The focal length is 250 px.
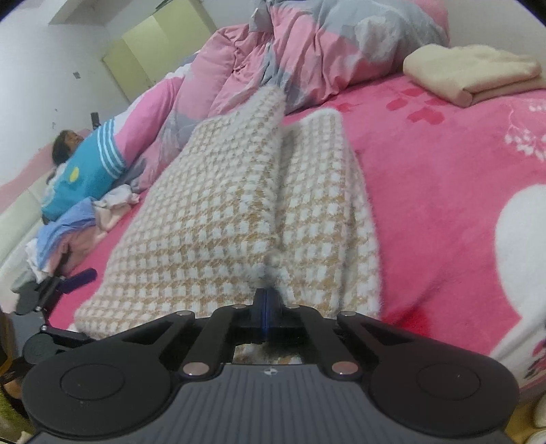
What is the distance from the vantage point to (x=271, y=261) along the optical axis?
143mm

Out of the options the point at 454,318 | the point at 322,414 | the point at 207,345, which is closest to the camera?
the point at 322,414

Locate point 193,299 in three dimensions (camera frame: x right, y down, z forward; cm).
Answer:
(-4.9, 4.0, 15.4)

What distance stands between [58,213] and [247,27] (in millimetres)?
959

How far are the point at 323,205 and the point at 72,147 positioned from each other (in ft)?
5.016

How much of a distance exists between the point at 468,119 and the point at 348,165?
0.664 feet

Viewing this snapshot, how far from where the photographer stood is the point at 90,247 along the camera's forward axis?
2.087ft

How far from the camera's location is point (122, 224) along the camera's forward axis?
0.622 meters

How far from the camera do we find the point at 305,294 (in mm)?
133

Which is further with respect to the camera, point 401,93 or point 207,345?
point 401,93

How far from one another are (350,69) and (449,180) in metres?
0.444

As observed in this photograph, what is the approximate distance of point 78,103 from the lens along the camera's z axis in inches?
55.26

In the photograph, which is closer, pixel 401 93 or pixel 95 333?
pixel 95 333

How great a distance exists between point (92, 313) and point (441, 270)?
24.5 cm

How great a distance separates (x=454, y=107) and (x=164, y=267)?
0.406 m

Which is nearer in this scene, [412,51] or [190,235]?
[190,235]

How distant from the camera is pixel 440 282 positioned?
0.125 meters

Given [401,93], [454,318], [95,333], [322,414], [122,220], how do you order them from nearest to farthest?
[322,414] → [454,318] → [95,333] → [401,93] → [122,220]

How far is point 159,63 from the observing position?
67.49 inches

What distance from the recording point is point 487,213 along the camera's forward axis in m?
0.132

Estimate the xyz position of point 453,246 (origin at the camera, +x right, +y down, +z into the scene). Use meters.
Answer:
(0.116, 0.006, 0.134)

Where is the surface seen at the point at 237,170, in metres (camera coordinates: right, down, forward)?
(-0.025, -0.050, 0.189)

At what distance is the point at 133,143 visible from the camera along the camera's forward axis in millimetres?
731
